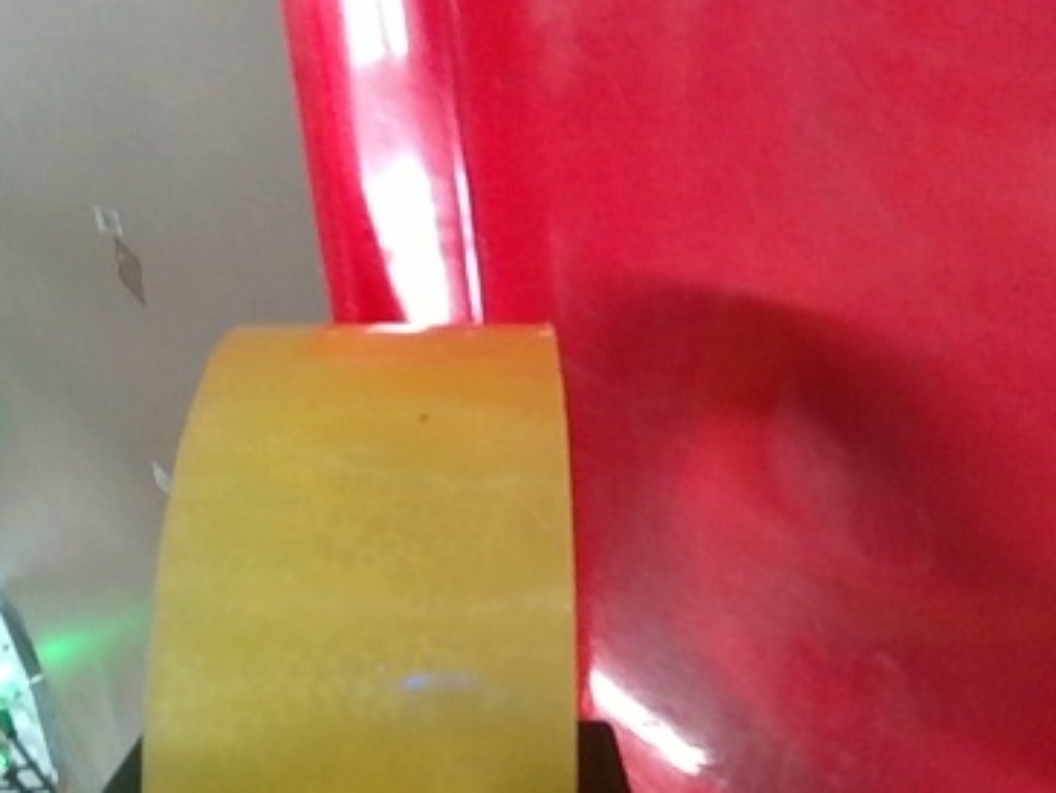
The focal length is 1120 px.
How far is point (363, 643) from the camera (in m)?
0.122
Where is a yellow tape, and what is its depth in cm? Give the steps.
Location: (360, 693)
Opposite edges: (148, 694), (574, 694)
Size in pixels = 574 - 148 = 426 px
Real size ≈ 4.7 cm
Depth = focal length · real size / size in pixels = 1120 · 4.7 / 426 = 12.4 cm
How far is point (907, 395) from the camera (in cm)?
17.4
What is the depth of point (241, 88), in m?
0.340
